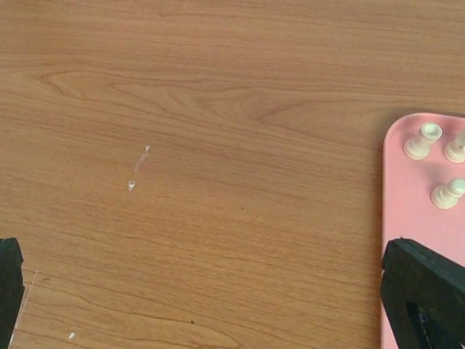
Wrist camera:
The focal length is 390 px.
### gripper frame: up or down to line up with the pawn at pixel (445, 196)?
down

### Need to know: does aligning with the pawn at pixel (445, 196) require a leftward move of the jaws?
no

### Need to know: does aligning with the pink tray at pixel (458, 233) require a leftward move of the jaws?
no

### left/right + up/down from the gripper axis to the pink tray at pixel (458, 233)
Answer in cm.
right by 17.3 centimetres; down by 10.5 centimetres

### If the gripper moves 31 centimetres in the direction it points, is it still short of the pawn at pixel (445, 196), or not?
no

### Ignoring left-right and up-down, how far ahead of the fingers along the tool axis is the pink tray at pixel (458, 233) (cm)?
13.4 centimetres

